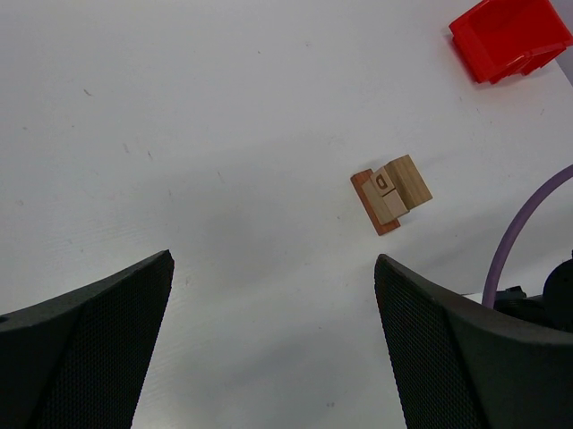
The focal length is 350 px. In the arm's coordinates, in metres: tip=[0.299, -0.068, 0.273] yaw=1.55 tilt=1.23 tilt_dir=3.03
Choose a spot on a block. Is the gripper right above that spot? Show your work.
Block: at (413, 189)
Going straight down, the gripper lands at: (222, 309)
Error right in the image ~ 0.199 m
Error up in the image ~ 0.130 m
Image right, in the arm's axes = (cos(yaw), sin(yaw)) = (cos(1.55), sin(1.55)) = (0.021, 1.000)
Image up, in the arm's axes = (-sin(yaw), cos(yaw)) = (-1.000, 0.021)
Move = error right * image right + error up * image up = 0.199 * (0.021, 1.000) + 0.130 * (-1.000, 0.021) = (-0.126, 0.202) m
Target = tip + move = (0.299, -0.068) + (-0.126, 0.202) = (0.173, 0.134) m
Distance to move = sqrt((-0.126)**2 + 0.202**2) = 0.238 m
Lined up (within 0.02 m)? 0.238 >= 0.02, so no
